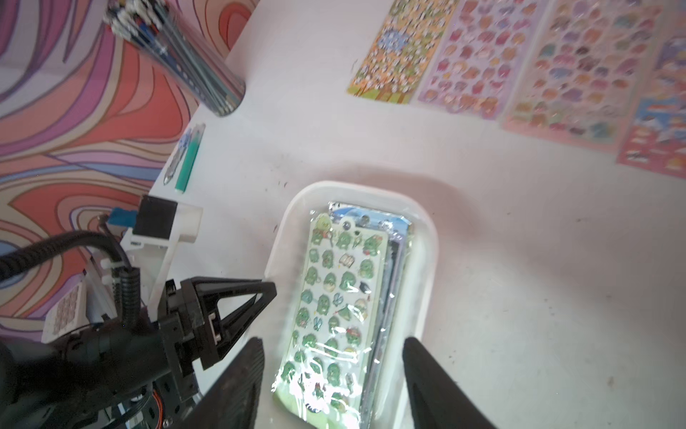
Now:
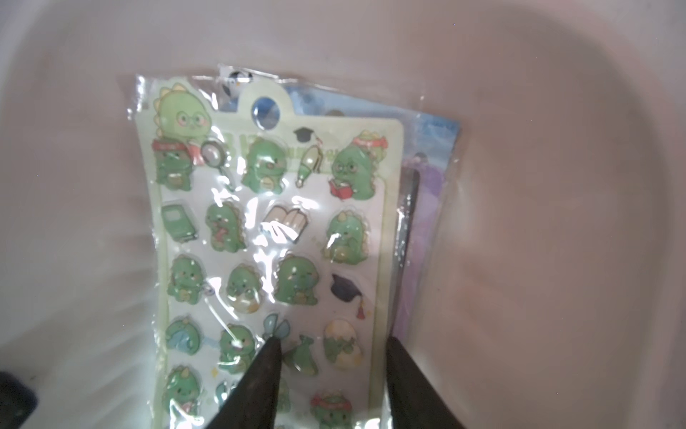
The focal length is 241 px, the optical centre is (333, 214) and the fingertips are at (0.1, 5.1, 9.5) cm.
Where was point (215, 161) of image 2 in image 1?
[329, 237]
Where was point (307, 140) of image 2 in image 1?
[357, 234]
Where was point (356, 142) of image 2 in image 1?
[372, 237]
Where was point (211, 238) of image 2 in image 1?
[322, 262]
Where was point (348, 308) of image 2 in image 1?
[364, 294]
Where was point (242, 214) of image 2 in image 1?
[334, 255]
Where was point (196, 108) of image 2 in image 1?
[327, 221]
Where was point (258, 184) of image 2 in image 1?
[341, 246]
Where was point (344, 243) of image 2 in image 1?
[365, 270]
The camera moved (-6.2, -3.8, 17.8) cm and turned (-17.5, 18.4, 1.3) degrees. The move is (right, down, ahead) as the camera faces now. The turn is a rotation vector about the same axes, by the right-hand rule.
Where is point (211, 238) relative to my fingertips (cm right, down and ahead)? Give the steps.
Same point in image 1: (322, 262)
Lens distortion: small, but non-square pixels can throw off triangulation
Depth by eye ≈ 9.9 cm
Right of the camera = (x - centre x) * depth / focal length = (211 - 333) * 9.9 / 241 = -5.0 cm
Down from the camera = (y - centre y) * depth / focal length = (238 - 214) * 9.9 / 241 = 1.0 cm
Offset = (right, down, depth) - fingertips = (-5.0, 1.0, 9.9) - (0.1, 5.1, 9.5) = (-5.1, -4.1, 0.4) cm
Is that point where the fingertips would close? no
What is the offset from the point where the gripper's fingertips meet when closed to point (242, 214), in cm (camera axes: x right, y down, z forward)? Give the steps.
Same point in image 1: (334, 255)
Lens distortion: small, but non-square pixels can throw off triangulation
Depth by eye ≈ 9.6 cm
Right of the camera = (x - centre x) * depth / focal length = (242 - 333) * 9.6 / 241 = -3.6 cm
Down from the camera = (y - centre y) * depth / focal length = (214 - 214) * 9.6 / 241 = 0.0 cm
Offset = (right, down, depth) - fingertips = (-3.6, 0.0, 9.6) - (0.1, 5.1, 9.5) = (-3.7, -5.1, 0.1) cm
Is that point where the fingertips would close? no
